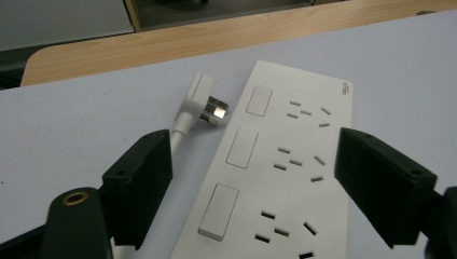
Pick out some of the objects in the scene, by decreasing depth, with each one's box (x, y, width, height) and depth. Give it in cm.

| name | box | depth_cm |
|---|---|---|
| white power plug | [171, 71, 57, 83] | 17.0 |
| white power strip | [171, 62, 183, 197] | 13.9 |

